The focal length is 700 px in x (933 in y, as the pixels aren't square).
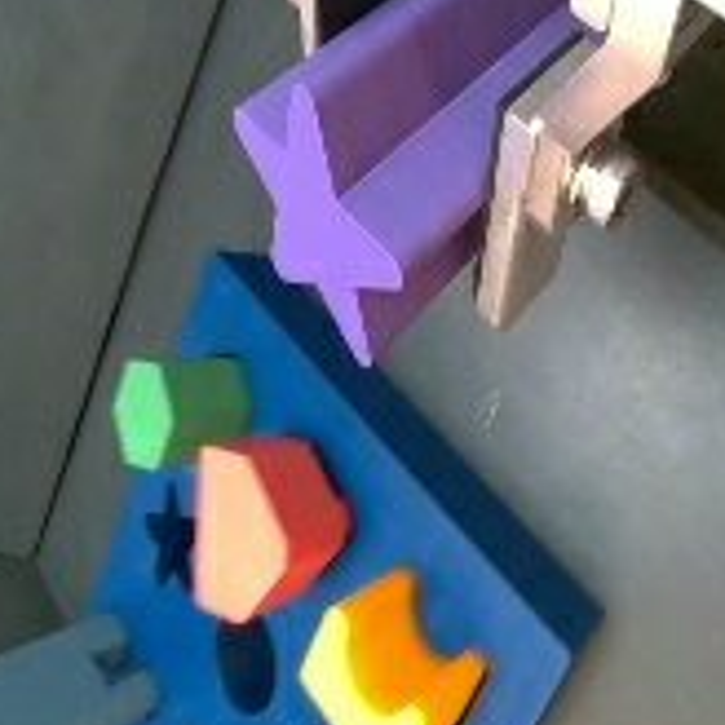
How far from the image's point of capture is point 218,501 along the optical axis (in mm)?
293

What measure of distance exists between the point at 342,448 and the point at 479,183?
8.09 inches

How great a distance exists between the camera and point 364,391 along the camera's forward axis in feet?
1.10

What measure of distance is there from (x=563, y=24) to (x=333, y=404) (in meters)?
0.20

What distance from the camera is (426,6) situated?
0.412 ft

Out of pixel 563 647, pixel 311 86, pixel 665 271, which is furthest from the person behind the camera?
pixel 665 271

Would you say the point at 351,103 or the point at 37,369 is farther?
the point at 37,369

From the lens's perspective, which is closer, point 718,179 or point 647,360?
point 718,179

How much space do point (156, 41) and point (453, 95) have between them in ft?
1.11

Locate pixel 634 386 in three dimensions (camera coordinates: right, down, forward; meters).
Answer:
(0.117, 0.008, 0.294)

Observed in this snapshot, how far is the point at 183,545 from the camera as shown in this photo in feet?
1.26

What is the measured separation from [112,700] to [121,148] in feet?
0.81

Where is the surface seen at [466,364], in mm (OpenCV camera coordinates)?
(51, 1, 338)

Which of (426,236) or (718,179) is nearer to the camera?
(426,236)

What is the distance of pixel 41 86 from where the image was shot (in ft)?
1.37

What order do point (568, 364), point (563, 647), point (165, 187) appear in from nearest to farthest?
point (563, 647), point (568, 364), point (165, 187)

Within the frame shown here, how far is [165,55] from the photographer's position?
1.386ft

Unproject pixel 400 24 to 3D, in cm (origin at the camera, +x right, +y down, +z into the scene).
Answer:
(0.7, -4.6, 12.4)

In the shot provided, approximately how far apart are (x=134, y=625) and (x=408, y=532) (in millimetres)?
192

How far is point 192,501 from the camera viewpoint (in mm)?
375

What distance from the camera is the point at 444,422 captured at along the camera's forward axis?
0.35 meters

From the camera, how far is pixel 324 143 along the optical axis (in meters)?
0.12

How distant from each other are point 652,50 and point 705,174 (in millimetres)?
201
